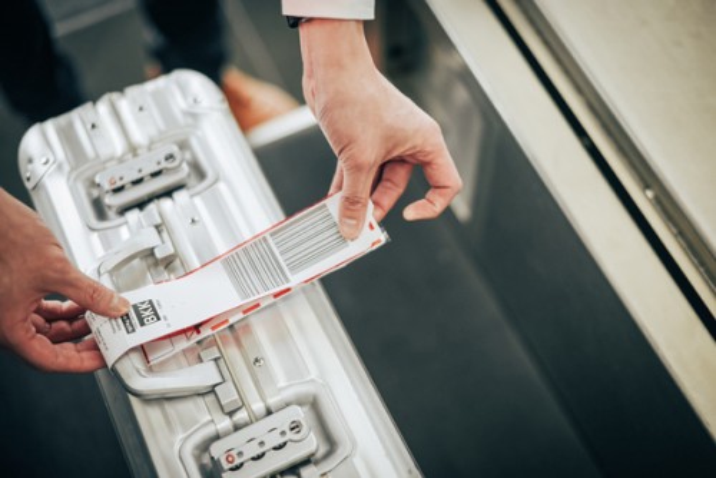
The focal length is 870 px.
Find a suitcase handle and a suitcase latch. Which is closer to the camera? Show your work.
Suitcase handle: at (132, 367), depth ≈ 65.5 cm
Suitcase latch: at (142, 178), depth ≈ 74.6 cm
Comparison: 65.5 < 74.6
Answer: suitcase handle
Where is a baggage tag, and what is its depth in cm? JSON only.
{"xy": [234, 285], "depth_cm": 66.8}
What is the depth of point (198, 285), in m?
0.667
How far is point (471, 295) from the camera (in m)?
0.945
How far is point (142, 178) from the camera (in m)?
0.746
